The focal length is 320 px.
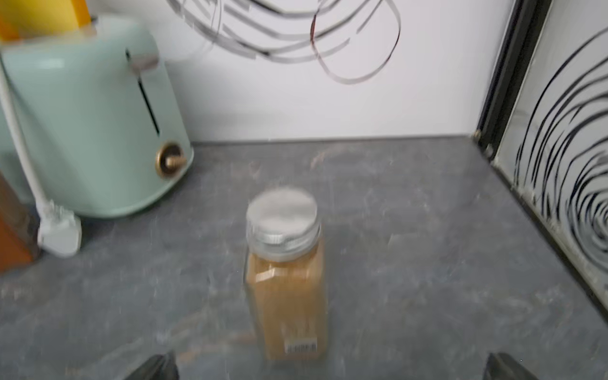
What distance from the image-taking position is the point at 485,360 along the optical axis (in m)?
0.226

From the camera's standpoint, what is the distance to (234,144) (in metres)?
0.466

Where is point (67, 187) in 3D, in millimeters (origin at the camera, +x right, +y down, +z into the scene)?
(-219, -3, 322)

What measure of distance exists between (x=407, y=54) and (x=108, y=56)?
0.357 m

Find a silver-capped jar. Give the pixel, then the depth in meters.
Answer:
(286, 278), 0.185 meters

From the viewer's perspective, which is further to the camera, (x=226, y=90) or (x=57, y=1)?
(x=226, y=90)

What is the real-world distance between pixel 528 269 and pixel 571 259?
11.9 centimetres

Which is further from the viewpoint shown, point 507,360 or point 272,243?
point 272,243

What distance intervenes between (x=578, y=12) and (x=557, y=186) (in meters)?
0.182

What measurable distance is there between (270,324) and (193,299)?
10.5cm

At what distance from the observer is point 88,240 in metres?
0.341

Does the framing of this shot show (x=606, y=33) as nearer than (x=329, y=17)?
Yes

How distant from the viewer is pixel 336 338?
0.811 feet

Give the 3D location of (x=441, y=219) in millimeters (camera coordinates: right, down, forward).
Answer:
(149, 29, 335)

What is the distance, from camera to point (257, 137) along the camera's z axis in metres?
0.513

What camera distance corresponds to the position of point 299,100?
483 mm

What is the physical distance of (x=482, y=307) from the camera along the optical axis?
25.7cm

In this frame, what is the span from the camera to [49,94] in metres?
0.268
